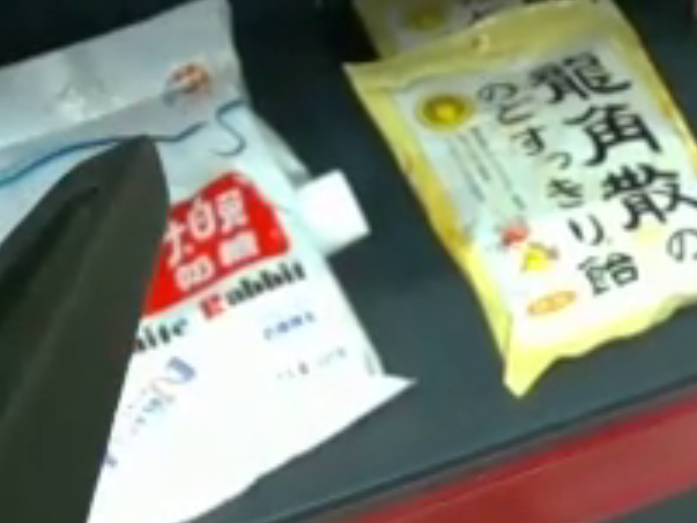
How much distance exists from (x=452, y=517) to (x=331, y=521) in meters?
0.048

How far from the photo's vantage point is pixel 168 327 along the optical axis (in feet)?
1.481

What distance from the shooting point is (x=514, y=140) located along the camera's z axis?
1.652 feet

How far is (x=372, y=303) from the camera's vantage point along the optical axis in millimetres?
484

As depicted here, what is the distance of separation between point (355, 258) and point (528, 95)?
0.113m

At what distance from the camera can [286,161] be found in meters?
0.519

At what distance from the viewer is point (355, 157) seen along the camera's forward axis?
0.536 meters

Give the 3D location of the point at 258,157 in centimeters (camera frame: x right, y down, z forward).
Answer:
(-3.6, -4.3, 48.9)

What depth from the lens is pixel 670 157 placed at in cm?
49.8

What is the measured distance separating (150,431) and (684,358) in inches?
8.31

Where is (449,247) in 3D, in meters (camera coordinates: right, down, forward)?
(0.045, -0.006, 0.492)

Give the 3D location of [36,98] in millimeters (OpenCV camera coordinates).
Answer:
(-130, -69, 507)

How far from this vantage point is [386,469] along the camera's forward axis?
1.439 ft

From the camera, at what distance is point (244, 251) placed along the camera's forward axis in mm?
463

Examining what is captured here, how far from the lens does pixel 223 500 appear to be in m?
0.434
